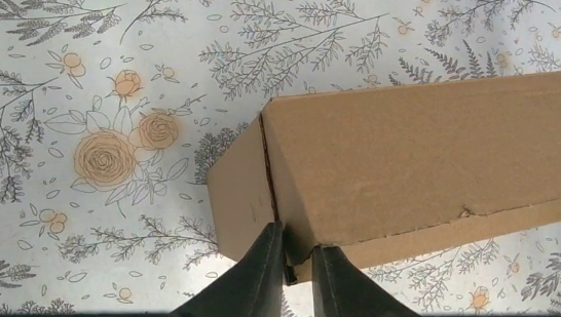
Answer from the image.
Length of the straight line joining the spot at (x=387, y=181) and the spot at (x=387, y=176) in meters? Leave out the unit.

0.002

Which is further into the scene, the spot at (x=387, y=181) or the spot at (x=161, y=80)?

spot at (x=161, y=80)

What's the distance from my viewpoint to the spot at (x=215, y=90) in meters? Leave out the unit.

0.336

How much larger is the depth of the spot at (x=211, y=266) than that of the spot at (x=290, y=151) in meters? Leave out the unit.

0.169

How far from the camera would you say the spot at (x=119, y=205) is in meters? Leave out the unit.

0.308

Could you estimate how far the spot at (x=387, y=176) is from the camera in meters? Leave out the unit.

0.148

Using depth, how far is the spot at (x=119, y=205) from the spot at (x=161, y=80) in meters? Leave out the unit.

0.094

